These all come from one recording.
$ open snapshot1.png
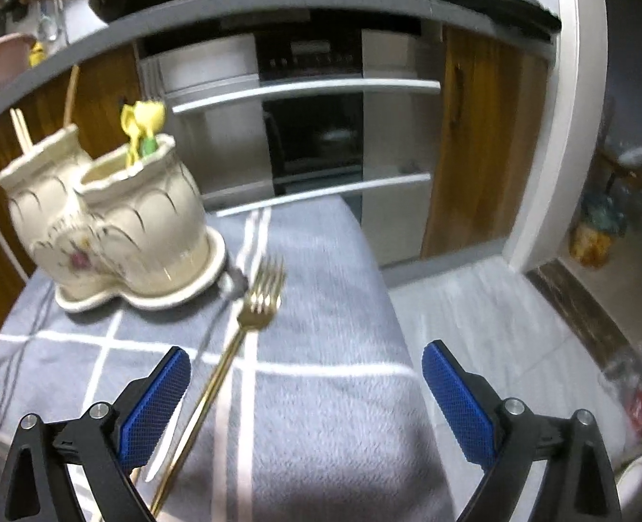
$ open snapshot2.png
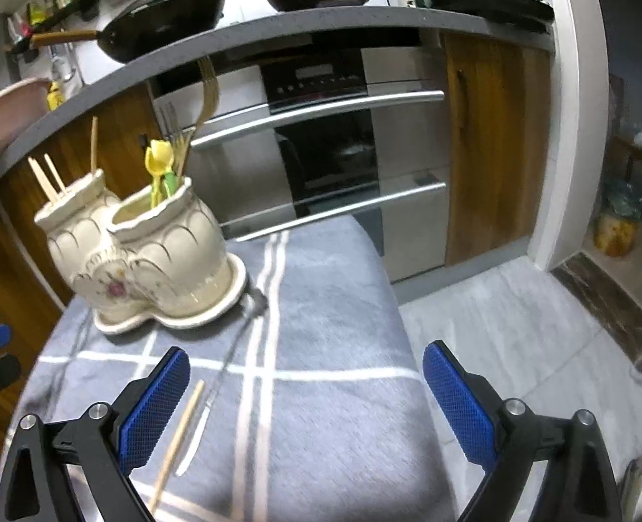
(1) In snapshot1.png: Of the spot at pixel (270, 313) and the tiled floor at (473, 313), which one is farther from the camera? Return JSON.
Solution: {"answer": "tiled floor at (473, 313)"}
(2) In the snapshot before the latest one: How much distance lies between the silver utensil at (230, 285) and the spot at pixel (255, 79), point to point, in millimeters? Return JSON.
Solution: {"answer_mm": 386}
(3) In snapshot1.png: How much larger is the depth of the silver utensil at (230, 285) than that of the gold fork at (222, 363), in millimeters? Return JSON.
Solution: {"answer_mm": 49}
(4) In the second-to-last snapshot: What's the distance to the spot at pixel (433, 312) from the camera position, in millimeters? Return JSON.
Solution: {"answer_mm": 823}
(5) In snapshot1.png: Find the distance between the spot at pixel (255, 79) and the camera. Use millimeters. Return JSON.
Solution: {"answer_mm": 420}
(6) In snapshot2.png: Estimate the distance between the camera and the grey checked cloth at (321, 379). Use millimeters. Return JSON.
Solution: {"answer_mm": 189}
